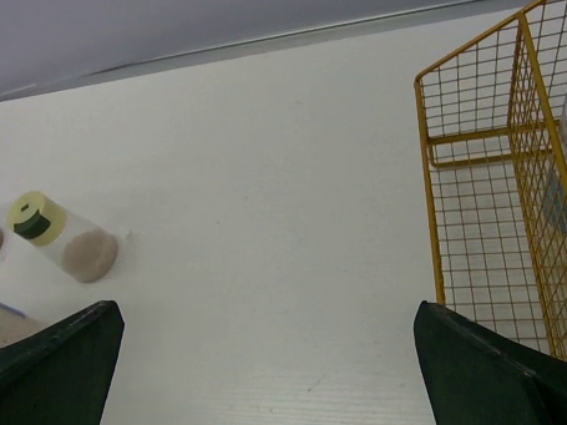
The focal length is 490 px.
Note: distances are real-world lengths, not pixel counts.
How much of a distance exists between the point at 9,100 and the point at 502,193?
78.4cm

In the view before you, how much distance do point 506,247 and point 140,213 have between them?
1.245ft

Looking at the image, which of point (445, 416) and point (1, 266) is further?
point (1, 266)

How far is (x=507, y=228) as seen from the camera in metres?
0.412

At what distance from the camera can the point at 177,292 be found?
48.6 centimetres

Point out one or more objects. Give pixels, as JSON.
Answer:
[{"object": "yellow wire basket", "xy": [520, 109]}]

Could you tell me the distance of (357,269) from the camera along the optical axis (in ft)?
1.431

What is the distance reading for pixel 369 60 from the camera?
1.845 feet

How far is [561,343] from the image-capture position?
13.58 inches

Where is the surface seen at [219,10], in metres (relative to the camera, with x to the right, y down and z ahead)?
(-0.082, -0.259, 0.643)

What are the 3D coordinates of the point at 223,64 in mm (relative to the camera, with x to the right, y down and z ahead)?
(-78, -191, 645)

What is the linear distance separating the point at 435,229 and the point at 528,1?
371mm

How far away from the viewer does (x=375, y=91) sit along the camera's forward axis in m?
0.536

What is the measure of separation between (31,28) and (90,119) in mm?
164

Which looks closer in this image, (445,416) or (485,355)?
(485,355)

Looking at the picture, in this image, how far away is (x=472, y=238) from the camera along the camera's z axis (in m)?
0.417

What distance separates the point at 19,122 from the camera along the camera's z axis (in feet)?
2.428

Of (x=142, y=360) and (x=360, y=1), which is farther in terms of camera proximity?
(x=360, y=1)
